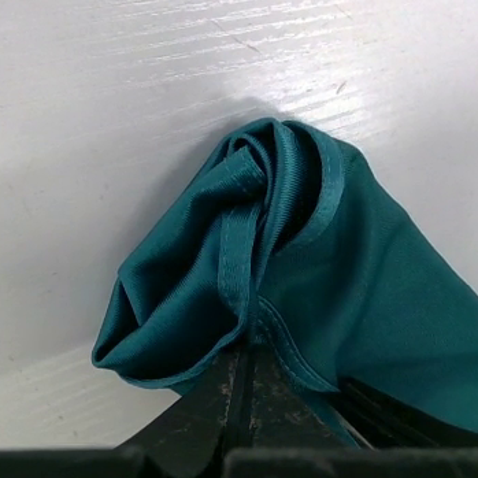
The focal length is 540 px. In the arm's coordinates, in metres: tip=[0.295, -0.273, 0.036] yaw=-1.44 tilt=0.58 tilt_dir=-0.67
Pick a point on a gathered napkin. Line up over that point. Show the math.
Gathered napkin: at (284, 251)
Spot straight below the gripper: (217, 308)
Gap right in the image ≈ 0.013 m
Gap up in the image ≈ 0.025 m
Image right, in the arm's axes = (cos(yaw), sin(yaw)) = (cos(-1.44), sin(-1.44)) = (0.130, -0.991)
Image up, in the arm's axes = (-sin(yaw), cos(yaw)) = (0.991, 0.130)
Move = gap right × image right + gap up × image up = 0.013 × (0.130, -0.991) + 0.025 × (0.991, 0.130) = (0.026, -0.010) m
Goal = tip + move = (0.295, -0.273) + (0.026, -0.010) = (0.321, -0.283) m
Distance to move = √(0.026² + (-0.010)²) = 0.028 m
Already lined up (within 0.02 m)? 0.028 ≥ 0.02, so no
